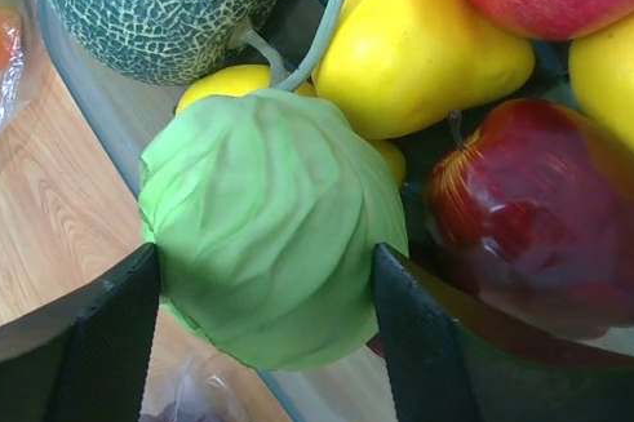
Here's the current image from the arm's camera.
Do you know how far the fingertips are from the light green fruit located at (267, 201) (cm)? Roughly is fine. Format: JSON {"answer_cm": 3}
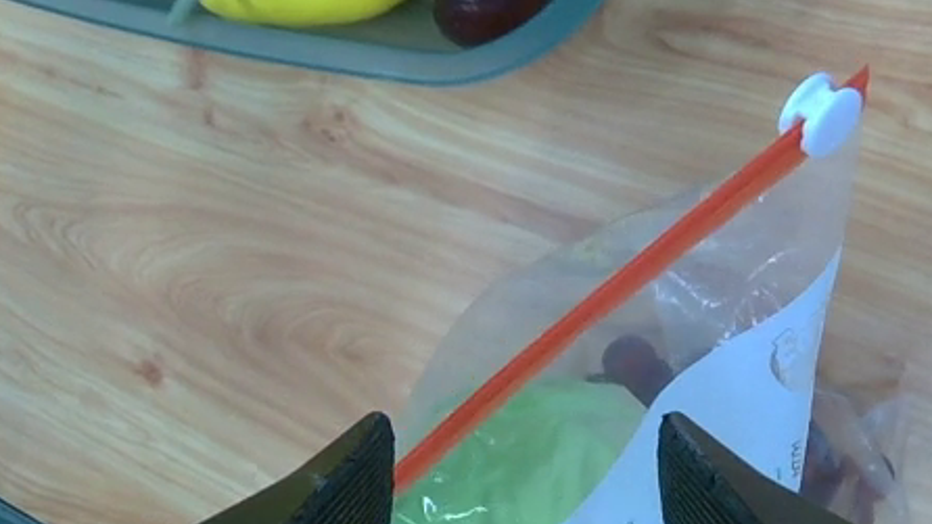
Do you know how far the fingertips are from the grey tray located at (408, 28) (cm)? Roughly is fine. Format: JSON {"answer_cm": 27}
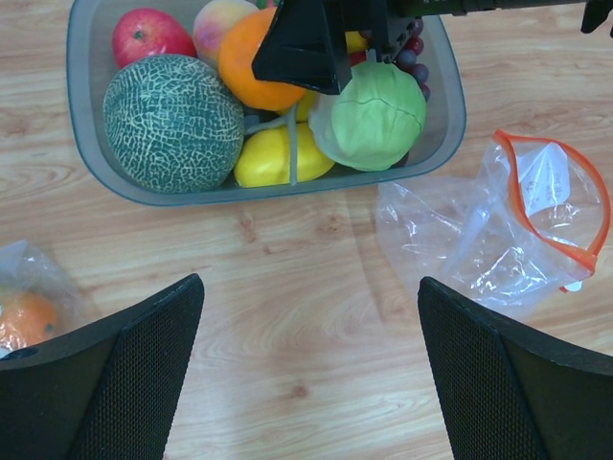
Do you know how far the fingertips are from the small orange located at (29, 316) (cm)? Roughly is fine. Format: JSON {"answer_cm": 27}
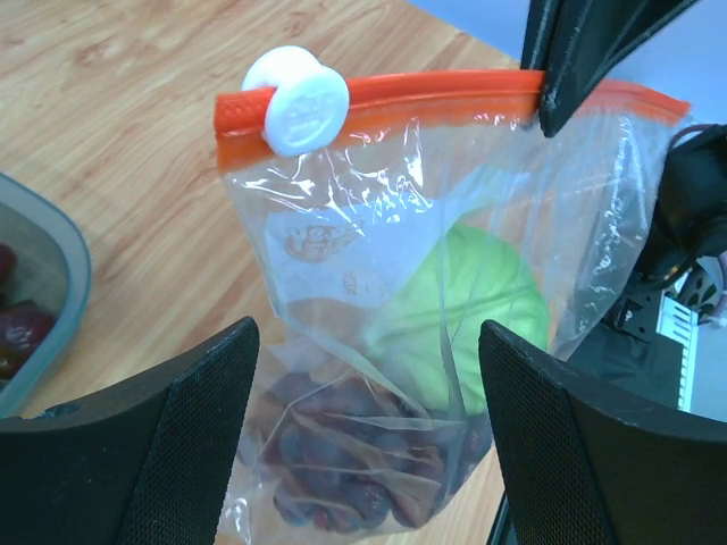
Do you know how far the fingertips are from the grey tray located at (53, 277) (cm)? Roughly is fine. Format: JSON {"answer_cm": 31}
